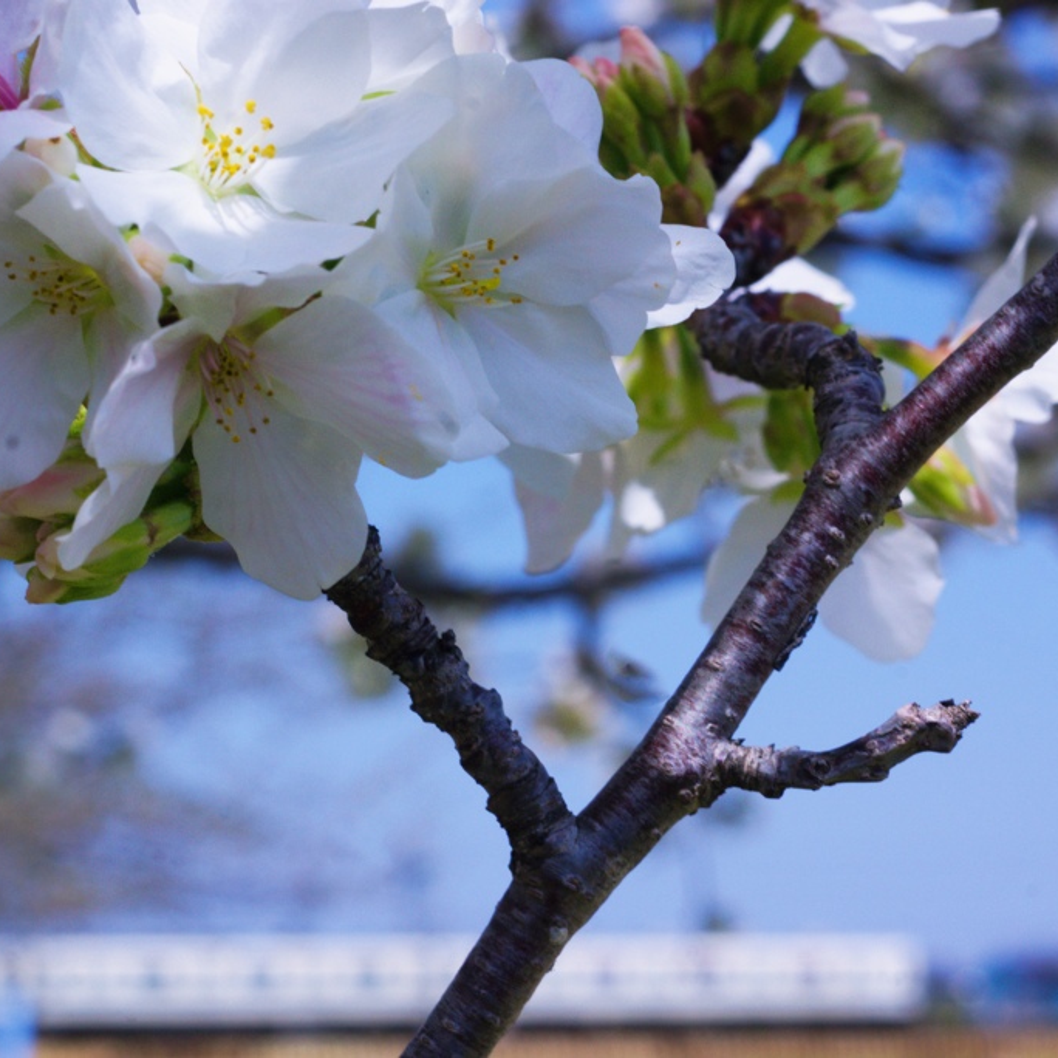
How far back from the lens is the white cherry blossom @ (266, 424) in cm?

Somewhere near 18.0 centimeters.

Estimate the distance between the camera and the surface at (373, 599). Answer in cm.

19.6 centimeters or so.

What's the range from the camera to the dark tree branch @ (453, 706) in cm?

20.0 centimeters.

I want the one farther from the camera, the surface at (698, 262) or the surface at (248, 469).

That's the surface at (698, 262).

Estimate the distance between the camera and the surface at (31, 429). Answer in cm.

It's about 17.5 centimeters away.

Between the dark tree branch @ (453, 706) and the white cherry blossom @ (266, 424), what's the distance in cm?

Best guess: 3.7 centimeters.

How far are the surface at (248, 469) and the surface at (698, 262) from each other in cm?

Straight line: 5.7 centimeters.

